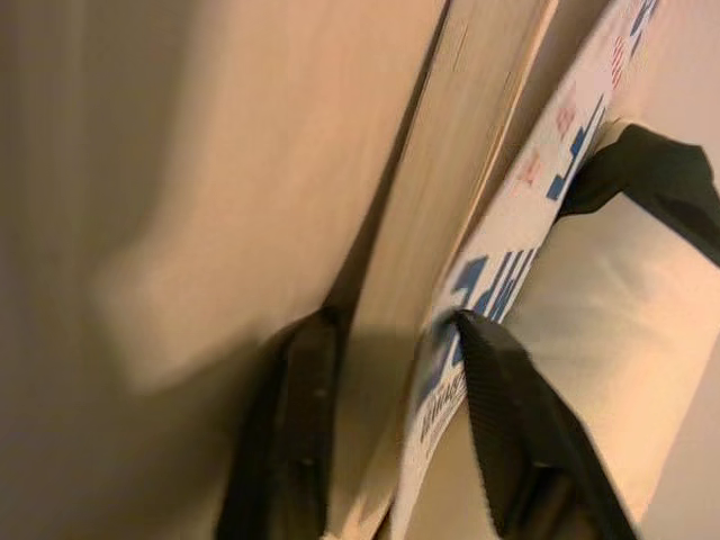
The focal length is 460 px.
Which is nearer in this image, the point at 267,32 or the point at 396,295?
the point at 267,32

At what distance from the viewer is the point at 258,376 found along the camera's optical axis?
8.6cm

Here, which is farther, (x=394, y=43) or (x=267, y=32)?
(x=394, y=43)

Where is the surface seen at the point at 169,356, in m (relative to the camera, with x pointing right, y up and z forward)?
(-0.027, -0.013, 0.065)

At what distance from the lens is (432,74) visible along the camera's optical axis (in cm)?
8.9

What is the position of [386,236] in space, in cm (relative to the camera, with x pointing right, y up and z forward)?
(0.5, 0.6, 9.4)

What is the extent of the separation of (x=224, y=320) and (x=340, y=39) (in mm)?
45

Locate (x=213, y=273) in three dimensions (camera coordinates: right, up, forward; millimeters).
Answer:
(-21, -1, 65)

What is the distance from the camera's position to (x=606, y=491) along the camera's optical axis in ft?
0.216

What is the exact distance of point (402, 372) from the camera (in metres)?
0.097

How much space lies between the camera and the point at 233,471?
6.5cm

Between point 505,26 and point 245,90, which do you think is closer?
point 245,90

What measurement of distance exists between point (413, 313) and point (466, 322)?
1.5 cm

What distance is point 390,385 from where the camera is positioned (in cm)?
9.8

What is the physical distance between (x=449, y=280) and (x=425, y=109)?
35 millimetres

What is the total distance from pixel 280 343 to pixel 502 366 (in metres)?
0.041

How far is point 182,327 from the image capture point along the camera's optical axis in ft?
0.213

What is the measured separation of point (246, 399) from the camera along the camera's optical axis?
0.086 m

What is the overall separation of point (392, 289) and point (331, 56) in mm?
46

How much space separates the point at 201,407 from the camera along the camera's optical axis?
0.075 meters
